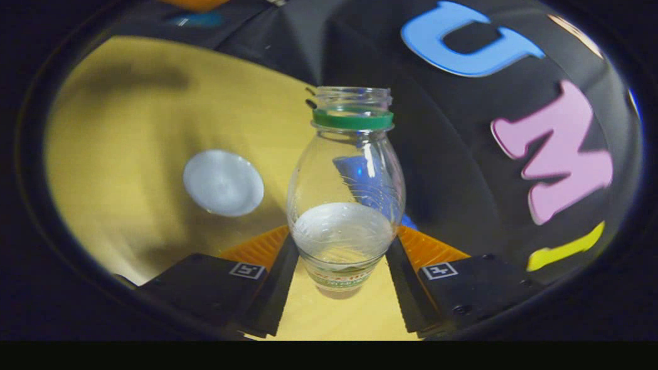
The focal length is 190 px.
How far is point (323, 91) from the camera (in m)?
0.079
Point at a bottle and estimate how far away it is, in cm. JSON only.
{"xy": [345, 200], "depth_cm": 8.8}
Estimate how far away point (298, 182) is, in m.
0.096
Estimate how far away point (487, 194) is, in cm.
35.1
